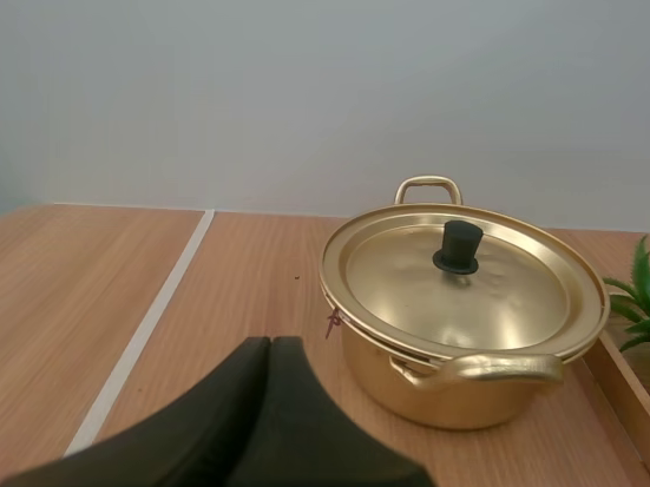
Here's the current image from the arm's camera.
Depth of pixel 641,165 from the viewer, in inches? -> The camera is 18in from pixel 641,165.
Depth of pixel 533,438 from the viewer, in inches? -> The camera is 10in from pixel 533,438.
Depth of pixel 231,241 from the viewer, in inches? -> The camera is 18in from pixel 231,241.
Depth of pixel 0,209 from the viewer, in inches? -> The camera is 20in from pixel 0,209.
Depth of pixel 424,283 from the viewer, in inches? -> The camera is 10in from pixel 424,283.
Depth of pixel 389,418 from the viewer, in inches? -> The camera is 11in from pixel 389,418.
